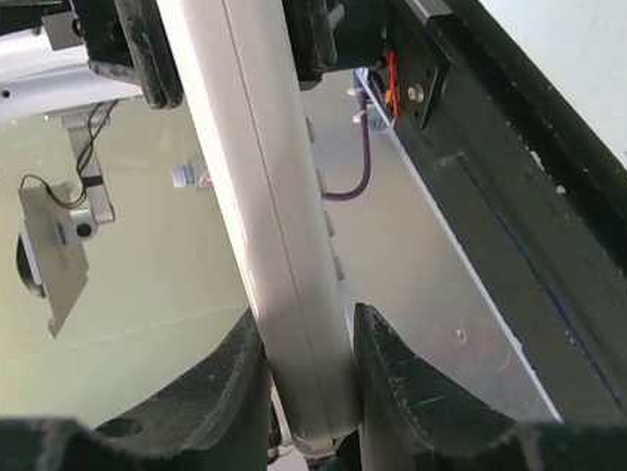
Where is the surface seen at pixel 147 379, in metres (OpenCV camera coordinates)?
(-0.498, 0.433, 1.747)

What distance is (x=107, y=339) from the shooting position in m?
1.664

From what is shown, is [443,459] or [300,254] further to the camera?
[300,254]

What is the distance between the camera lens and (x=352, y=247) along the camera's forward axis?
738 millimetres

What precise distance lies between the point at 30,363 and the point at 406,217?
1.450 meters

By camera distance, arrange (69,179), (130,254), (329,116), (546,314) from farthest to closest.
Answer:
(130,254), (69,179), (329,116), (546,314)

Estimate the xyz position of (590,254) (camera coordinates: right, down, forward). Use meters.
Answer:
(0.155, 0.011, 0.321)

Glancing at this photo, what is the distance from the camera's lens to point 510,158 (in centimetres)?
37.4

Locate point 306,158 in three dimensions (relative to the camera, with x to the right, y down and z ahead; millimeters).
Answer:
(-1, -13, 96)

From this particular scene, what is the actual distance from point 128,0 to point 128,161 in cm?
147.8

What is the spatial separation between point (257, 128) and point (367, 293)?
0.637 meters

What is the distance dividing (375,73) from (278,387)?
1.540 ft

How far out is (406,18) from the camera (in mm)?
443

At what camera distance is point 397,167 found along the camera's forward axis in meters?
0.543

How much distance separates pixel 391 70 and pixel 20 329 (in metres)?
1.463

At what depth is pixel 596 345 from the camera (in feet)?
1.087

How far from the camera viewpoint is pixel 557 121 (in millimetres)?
341

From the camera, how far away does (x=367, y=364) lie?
0.095 meters

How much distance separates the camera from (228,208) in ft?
0.319

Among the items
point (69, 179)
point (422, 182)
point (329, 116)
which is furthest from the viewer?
point (69, 179)

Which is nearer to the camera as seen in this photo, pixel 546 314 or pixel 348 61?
pixel 546 314

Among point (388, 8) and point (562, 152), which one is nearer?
point (562, 152)

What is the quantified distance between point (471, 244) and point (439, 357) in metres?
0.155
